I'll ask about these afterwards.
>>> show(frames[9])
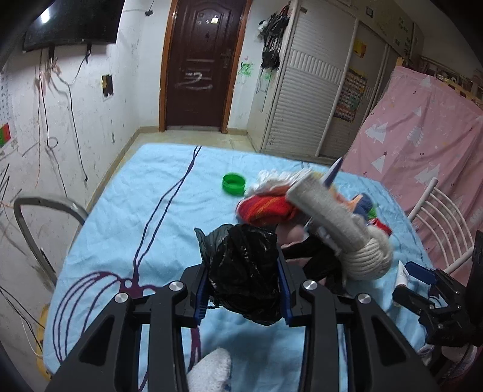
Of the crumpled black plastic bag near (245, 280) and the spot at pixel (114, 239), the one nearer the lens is the crumpled black plastic bag near (245, 280).
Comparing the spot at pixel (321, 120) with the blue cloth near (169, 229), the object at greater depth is the spot at pixel (321, 120).
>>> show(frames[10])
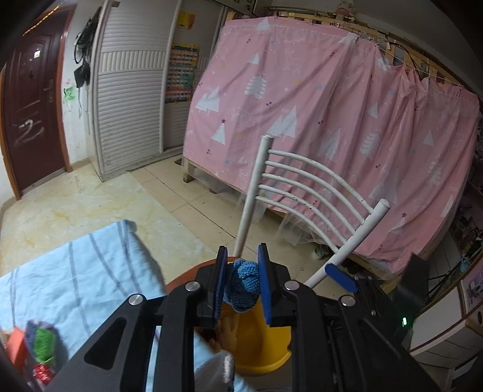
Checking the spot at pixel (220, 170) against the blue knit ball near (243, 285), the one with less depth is the blue knit ball near (243, 285).
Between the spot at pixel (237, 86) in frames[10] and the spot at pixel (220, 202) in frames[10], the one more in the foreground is the spot at pixel (237, 86) in frames[10].
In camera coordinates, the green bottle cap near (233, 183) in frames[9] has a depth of 26.7 centimeters.
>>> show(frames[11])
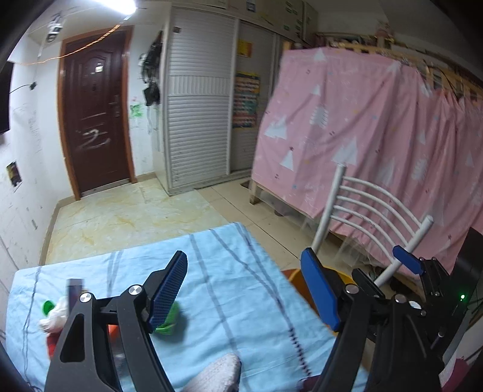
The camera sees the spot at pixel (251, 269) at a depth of 29.3 centimeters.
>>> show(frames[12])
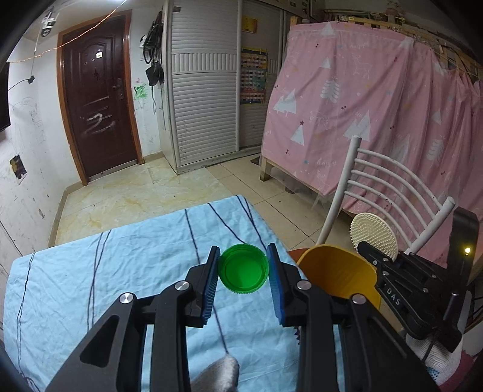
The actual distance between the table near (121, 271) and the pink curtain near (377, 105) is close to 133.3 centimeters.
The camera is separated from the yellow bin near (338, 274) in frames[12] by 42.1 centimeters.
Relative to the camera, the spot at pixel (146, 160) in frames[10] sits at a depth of 177.9 centimeters.
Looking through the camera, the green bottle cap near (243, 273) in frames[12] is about 11.7 centimeters away.
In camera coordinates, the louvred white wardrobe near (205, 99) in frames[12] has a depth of 156.4 centimeters.
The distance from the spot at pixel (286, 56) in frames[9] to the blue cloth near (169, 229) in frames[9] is 184.1 centimeters.
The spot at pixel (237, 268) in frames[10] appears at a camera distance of 11.3 centimeters.
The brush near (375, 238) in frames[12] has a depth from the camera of 17.8 centimeters.
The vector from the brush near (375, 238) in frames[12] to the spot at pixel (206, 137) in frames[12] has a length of 187.6 centimeters.
